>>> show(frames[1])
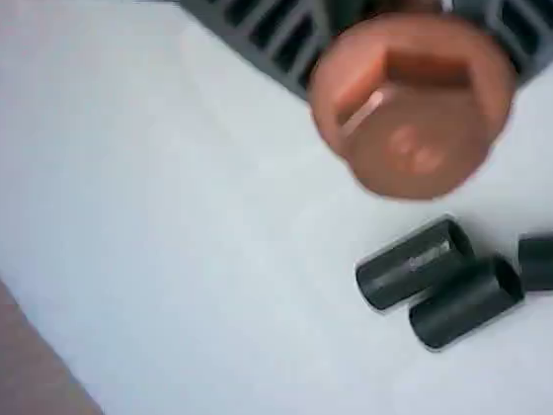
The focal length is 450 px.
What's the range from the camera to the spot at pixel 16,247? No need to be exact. ~9 inches.
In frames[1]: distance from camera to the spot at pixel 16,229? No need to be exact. ~10 inches.
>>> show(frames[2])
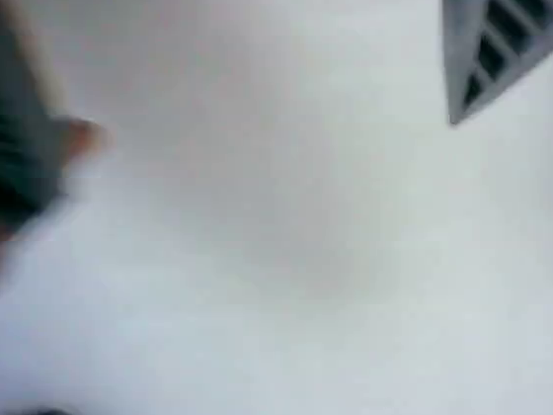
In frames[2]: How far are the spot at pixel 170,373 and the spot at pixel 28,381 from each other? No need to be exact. ~3 inches.
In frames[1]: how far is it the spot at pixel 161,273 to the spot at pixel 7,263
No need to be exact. ~3 inches.
